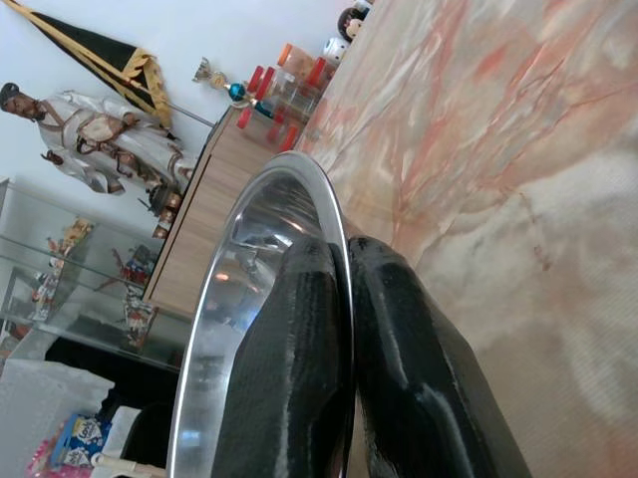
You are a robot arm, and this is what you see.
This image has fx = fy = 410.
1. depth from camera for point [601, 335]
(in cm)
11.8 centimetres
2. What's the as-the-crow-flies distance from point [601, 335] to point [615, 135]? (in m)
0.075 metres
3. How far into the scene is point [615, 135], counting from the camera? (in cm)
14.4 centimetres
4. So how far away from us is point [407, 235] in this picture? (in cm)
25.2 centimetres
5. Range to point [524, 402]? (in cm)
13.1 centimetres
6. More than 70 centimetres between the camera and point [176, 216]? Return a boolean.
True
